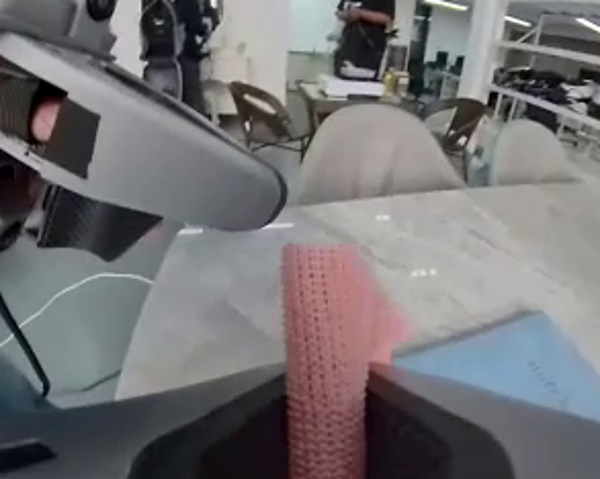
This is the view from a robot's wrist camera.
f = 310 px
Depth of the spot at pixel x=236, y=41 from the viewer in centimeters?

281.7

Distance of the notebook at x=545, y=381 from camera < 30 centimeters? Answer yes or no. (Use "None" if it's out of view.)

yes

